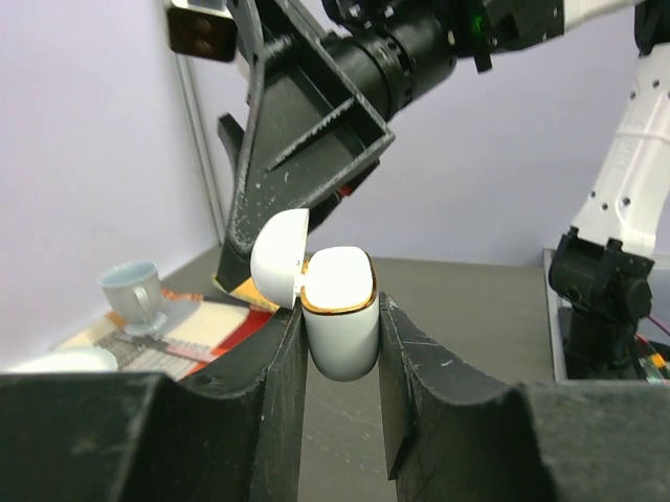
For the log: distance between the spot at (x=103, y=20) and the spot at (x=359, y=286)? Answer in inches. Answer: Roughly 32.9 inches
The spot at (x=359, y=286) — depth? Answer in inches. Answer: Roughly 4.6 inches
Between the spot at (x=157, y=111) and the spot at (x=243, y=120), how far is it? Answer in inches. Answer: Roughly 6.8 inches
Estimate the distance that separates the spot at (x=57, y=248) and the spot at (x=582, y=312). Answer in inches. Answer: Roughly 30.0 inches
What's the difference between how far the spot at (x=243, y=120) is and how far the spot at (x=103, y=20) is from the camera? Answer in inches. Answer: Roughly 7.0 inches
